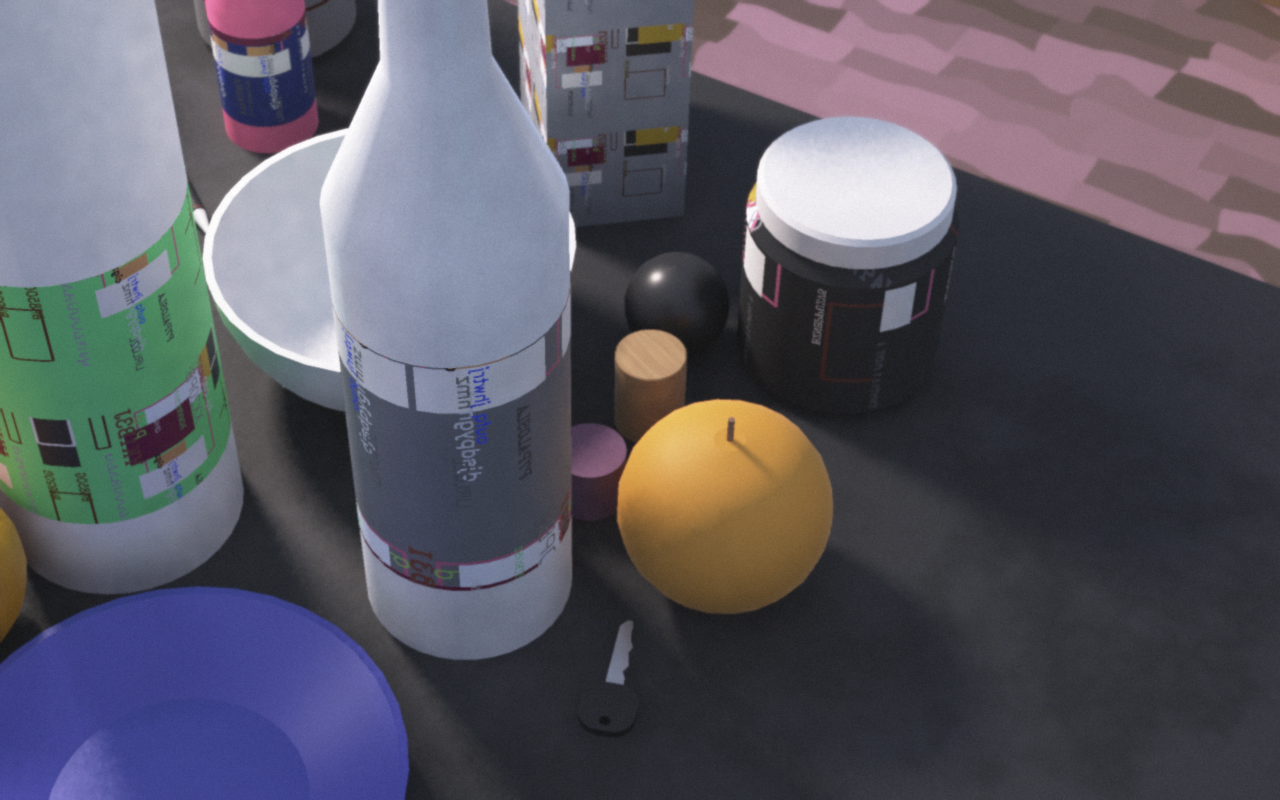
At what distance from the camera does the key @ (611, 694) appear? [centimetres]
I'd estimate 72.6 cm.
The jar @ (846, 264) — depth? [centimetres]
Roughly 76.5 cm from the viewpoint.
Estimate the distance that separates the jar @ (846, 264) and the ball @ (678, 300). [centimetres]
About 8.0 cm apart.
